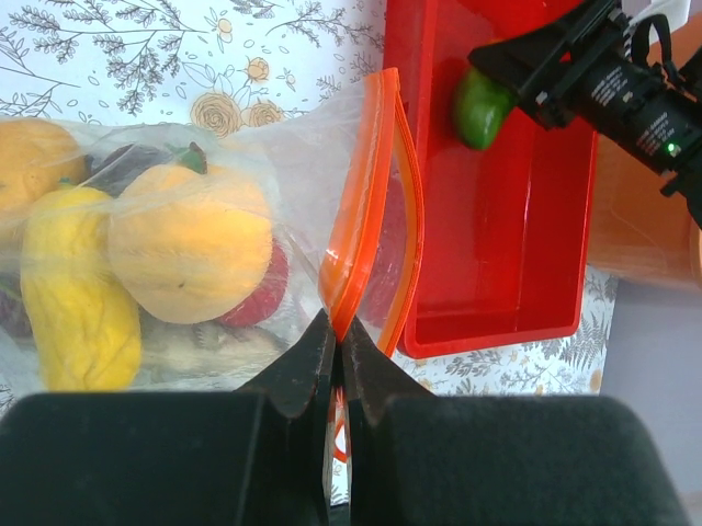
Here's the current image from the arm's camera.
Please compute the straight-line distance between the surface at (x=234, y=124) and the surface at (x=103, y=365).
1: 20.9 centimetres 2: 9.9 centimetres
1
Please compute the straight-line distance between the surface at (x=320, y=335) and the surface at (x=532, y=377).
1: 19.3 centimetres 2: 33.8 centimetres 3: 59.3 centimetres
3
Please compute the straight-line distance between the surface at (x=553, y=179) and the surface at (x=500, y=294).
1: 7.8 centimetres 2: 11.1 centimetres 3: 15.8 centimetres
3
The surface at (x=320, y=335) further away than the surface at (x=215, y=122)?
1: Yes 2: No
2
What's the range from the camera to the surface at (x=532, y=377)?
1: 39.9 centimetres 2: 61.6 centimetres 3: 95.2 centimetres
2
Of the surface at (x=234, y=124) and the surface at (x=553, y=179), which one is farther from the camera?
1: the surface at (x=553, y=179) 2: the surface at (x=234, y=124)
1
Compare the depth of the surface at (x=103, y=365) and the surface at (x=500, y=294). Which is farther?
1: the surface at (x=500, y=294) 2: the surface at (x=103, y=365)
1
